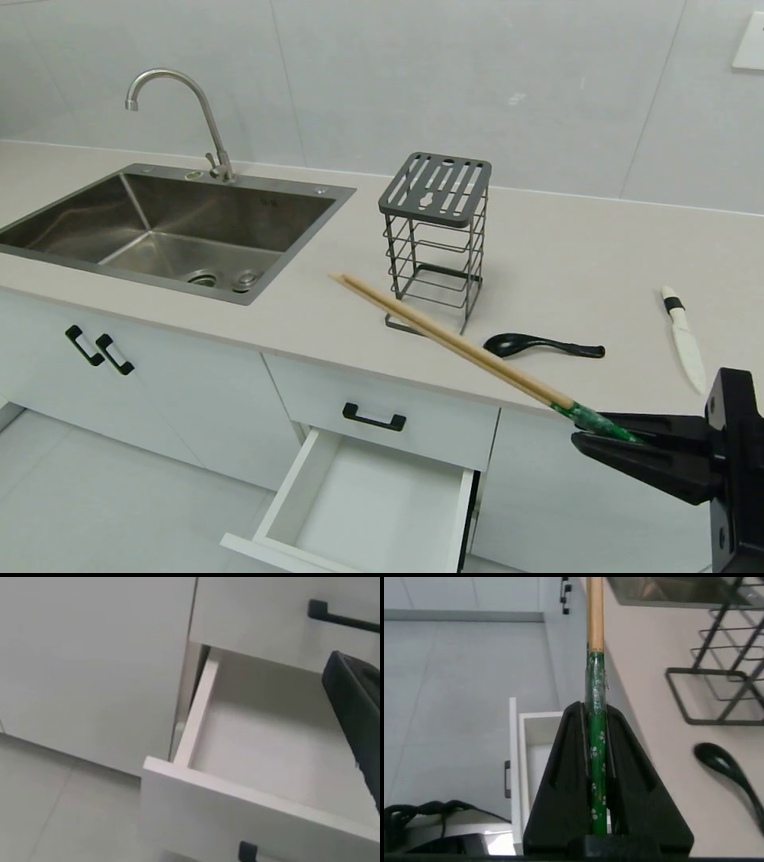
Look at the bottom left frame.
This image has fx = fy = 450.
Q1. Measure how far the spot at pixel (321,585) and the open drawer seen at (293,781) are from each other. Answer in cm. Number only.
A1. 32

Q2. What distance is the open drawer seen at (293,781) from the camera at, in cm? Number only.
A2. 74

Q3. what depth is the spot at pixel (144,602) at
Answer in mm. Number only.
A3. 603

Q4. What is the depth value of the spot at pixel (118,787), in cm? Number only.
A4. 108

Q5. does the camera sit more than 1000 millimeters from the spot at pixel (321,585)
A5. no

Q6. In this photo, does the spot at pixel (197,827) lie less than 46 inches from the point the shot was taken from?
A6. yes

